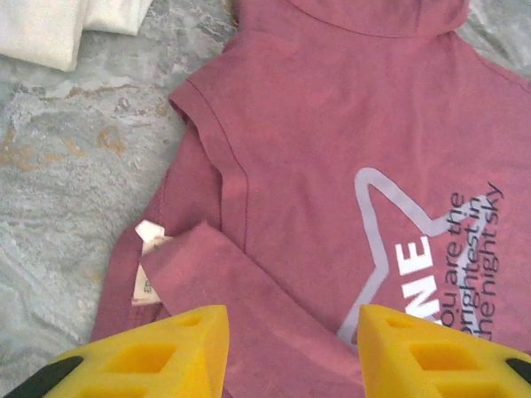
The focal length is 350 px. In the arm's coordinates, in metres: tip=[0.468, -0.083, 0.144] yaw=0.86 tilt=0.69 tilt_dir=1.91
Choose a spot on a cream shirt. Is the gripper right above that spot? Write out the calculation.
Cream shirt: at (53, 17)
Spot straight below the gripper: (213, 280)
Offset right in the picture ~ -0.086 m
Offset up in the picture ~ 0.129 m
Picture right, in the arm's axes = (cos(yaw), sin(yaw)) = (cos(0.86), sin(0.86)) = (0.652, 0.758)
Picture up, in the arm's axes = (-sin(yaw), cos(yaw)) = (-0.758, 0.652)
Move = offset right * picture right + offset up * picture up = -0.086 * (0.652, 0.758) + 0.129 * (-0.758, 0.652) = (-0.154, 0.019) m
New position = tip + move = (0.468, -0.083) + (-0.154, 0.019) = (0.314, -0.064) m
Length of the move = sqrt((-0.154)**2 + 0.019**2) = 0.155 m
Lined up (within 0.02 m)? 0.155 >= 0.02, so no
